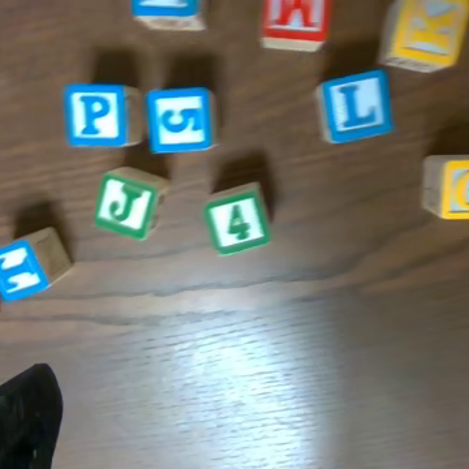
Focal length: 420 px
Does the TCP fall short of the green-edged cube @ 233,210 after 80 mm along its heading?
A: Yes
B: No

A

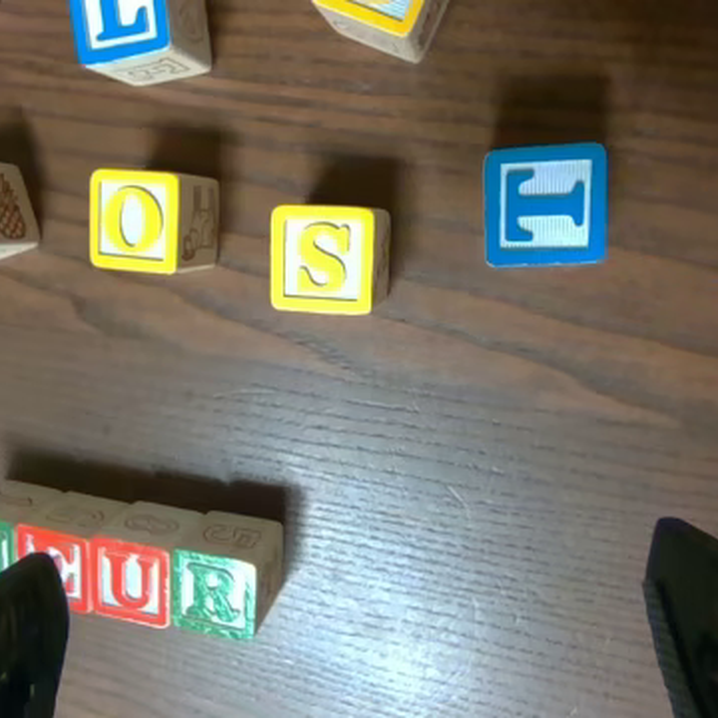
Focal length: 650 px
Does the TCP fall short of the wooden cube @ 228,559 after 50 mm along its heading?
A: Yes
B: No

A

